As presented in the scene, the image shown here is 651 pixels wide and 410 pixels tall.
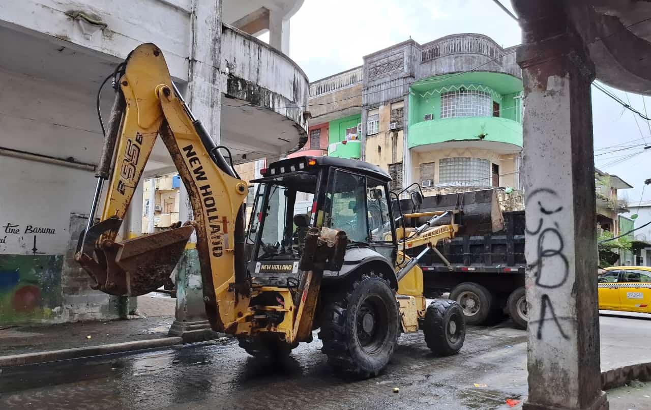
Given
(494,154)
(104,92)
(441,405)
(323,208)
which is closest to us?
(441,405)

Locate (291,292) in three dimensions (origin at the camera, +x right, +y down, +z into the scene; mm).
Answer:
(-404, 1026, 5855)

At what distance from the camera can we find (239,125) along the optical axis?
37.5 feet

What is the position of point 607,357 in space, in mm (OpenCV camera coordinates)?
(4185, 2264, 7402)

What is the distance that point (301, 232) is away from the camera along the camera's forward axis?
21.2 ft

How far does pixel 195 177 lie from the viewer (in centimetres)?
529

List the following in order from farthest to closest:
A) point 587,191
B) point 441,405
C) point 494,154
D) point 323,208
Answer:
point 494,154, point 323,208, point 441,405, point 587,191

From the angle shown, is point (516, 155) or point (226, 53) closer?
point (226, 53)

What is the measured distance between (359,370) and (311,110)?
22817mm

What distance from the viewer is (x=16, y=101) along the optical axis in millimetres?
9016

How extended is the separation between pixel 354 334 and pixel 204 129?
9.47 feet

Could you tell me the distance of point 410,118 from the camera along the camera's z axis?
23312 mm

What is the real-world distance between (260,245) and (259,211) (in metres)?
0.48

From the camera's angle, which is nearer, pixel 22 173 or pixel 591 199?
pixel 591 199

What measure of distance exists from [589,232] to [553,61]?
4.75 ft

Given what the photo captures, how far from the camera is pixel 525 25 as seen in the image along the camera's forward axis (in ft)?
14.0

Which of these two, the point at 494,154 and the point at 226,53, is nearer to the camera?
the point at 226,53

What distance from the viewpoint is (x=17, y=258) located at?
9375 millimetres

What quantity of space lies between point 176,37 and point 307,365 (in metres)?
5.86

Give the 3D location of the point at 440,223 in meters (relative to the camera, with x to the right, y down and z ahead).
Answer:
(2.64, 0.41, 11.41)

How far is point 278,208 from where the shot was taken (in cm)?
694

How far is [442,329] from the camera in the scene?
24.1 feet

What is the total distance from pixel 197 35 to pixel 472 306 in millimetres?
8060
